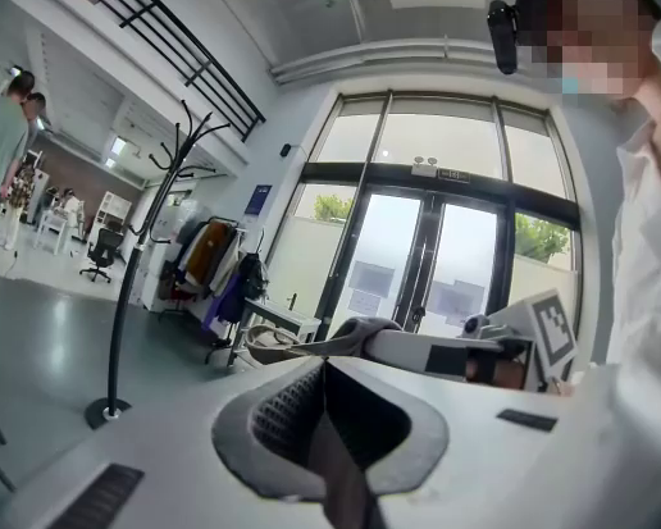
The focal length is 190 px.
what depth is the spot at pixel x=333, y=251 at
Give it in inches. ~84.5 inches
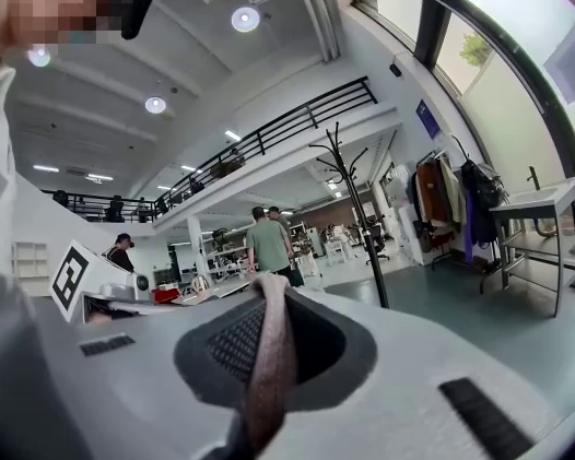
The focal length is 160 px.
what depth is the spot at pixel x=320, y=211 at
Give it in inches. ~260.1 inches
